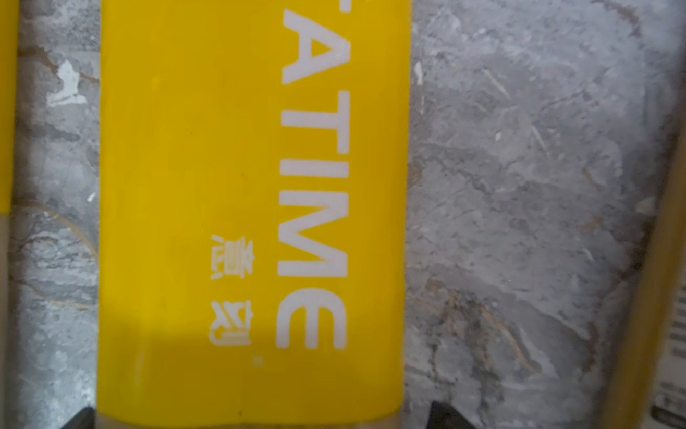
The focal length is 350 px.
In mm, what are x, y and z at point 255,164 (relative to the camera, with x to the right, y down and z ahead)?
(-19, -10, 71)

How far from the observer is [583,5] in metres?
0.127

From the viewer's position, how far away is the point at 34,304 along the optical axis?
0.087 meters

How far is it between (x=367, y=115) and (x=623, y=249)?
9.4 centimetres

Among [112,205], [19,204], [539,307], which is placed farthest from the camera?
[539,307]

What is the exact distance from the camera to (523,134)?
0.122m

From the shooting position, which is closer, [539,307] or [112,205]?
[112,205]

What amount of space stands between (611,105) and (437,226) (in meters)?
0.062

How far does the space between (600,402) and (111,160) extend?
0.493 feet

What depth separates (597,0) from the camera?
5.04 inches

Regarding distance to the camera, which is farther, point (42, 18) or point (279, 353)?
point (42, 18)

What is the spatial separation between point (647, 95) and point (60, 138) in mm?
178

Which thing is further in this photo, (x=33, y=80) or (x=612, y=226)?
(x=612, y=226)

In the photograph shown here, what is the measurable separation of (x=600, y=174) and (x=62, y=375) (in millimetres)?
173

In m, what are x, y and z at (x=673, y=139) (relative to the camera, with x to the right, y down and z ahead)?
(0.094, -0.020, 0.131)

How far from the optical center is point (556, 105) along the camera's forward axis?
0.124 meters

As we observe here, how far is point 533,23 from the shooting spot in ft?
0.406

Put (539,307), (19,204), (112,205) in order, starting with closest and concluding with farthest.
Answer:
(112,205) < (19,204) < (539,307)

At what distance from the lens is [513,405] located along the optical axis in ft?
0.385

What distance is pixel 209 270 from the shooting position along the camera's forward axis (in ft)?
0.221

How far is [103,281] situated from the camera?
67 millimetres

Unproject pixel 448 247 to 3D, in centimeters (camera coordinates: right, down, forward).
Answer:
(3.0, 1.0, 11.5)

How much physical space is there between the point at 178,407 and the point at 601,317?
0.403 feet
